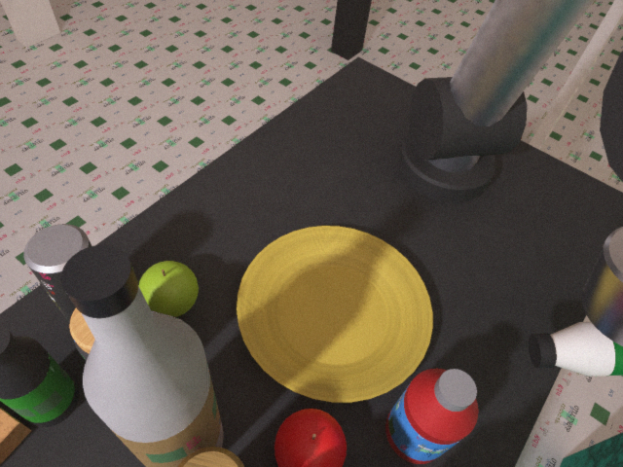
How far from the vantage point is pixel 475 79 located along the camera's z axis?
1.745ft

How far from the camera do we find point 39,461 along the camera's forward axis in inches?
17.15

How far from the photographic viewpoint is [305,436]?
1.350 feet

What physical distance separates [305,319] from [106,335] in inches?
12.61

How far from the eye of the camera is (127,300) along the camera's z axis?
0.22 m

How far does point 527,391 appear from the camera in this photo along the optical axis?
514 millimetres

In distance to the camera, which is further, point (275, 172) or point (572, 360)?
point (275, 172)

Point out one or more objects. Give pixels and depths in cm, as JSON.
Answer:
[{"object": "plate", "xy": [334, 313], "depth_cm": 54.6}]

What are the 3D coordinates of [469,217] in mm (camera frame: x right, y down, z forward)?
(218, -22, 657)

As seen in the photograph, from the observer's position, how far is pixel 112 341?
242 millimetres

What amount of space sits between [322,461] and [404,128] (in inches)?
20.57

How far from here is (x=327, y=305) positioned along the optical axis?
55.2cm

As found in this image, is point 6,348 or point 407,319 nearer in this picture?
point 6,348

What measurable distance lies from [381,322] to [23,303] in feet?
1.31

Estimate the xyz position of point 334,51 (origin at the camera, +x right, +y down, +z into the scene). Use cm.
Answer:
(10.9, -87.2, 228.1)

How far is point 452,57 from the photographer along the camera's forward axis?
235.7 cm

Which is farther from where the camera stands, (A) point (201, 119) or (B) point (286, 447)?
(A) point (201, 119)

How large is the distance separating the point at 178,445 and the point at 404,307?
0.30 m
